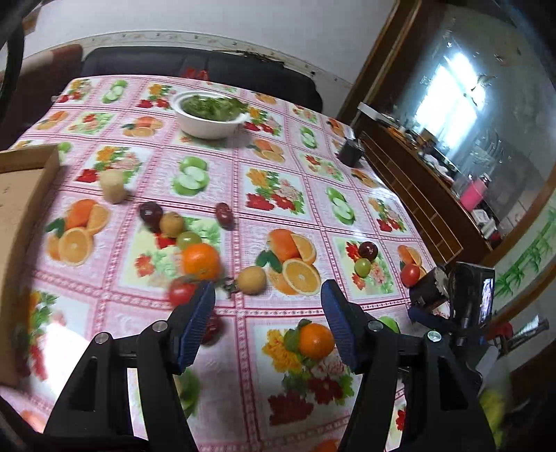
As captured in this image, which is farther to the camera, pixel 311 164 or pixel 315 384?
pixel 311 164

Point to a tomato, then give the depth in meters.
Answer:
(181, 293), 0.144 meters

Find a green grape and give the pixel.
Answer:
[188,239]

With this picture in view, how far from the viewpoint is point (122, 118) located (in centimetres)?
30.7

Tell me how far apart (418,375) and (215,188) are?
0.908ft

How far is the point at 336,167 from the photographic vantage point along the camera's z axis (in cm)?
45.7

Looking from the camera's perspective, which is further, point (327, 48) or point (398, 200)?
point (327, 48)

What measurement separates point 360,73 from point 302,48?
0.484 meters

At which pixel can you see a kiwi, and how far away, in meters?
(171, 224), 0.188 meters

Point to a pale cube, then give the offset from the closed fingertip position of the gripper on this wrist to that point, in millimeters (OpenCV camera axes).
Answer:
(113, 185), offset (-165, -80, 53)

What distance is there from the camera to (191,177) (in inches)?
10.66

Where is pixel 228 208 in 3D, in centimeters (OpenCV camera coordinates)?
(-4.4, -2.2, 24.0)

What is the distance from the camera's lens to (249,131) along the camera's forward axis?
42.4 centimetres

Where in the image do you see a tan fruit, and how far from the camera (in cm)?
[250, 280], 18.3 cm

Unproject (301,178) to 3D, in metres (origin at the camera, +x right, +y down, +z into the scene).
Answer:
(0.059, -0.086, 0.360)

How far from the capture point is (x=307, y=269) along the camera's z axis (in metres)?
0.239

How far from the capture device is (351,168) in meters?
0.494

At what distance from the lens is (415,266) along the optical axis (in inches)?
10.72

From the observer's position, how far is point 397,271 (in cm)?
29.3

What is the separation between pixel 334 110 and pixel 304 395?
189.1 cm

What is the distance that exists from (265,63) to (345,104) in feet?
2.277

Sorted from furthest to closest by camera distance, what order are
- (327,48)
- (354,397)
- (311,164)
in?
1. (327,48)
2. (311,164)
3. (354,397)

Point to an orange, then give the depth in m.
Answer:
(315,340), 0.153 m
